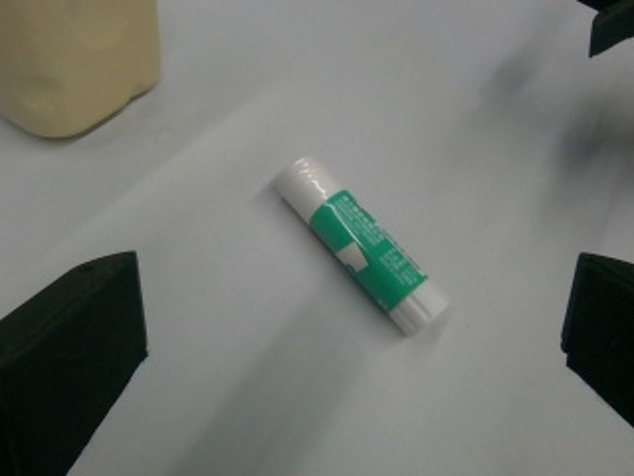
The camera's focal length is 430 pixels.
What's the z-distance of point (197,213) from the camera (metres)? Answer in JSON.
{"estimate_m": 0.210}
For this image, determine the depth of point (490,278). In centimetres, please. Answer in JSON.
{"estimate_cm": 22.9}
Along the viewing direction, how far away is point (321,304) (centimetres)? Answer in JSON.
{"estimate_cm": 20.0}
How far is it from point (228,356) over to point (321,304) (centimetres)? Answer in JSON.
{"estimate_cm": 4.8}
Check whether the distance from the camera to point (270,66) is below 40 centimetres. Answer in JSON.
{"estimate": true}
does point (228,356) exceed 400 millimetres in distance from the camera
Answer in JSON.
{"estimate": false}
